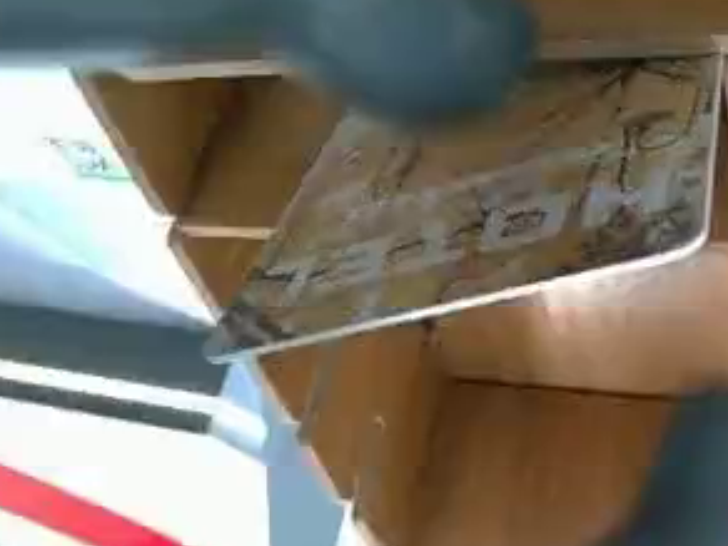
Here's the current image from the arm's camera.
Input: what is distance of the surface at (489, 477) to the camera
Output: 26.4 cm
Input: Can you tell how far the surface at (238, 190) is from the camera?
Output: 18.6 cm
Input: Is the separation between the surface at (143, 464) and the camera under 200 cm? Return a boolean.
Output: false
